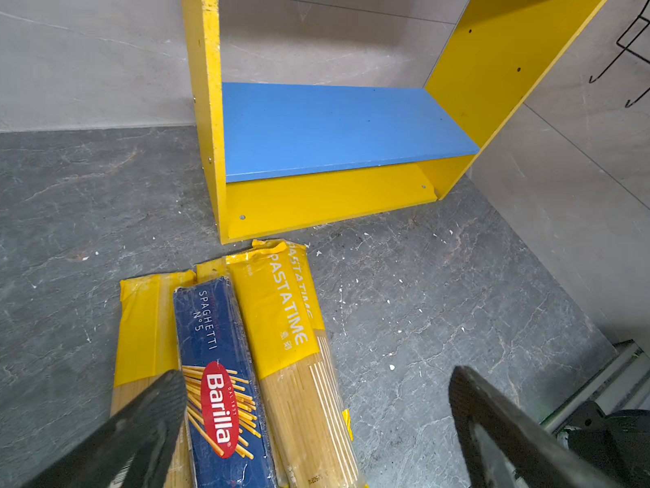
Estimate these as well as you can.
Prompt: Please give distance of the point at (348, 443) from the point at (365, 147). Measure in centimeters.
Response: 37.5 centimeters

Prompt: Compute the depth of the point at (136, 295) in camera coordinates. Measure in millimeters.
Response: 351 millimeters

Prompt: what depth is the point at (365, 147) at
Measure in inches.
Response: 17.4 inches

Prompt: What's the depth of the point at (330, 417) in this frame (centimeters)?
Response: 30.1 centimeters

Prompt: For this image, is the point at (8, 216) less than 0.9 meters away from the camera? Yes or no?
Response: yes

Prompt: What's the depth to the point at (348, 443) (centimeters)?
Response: 29.9 centimeters

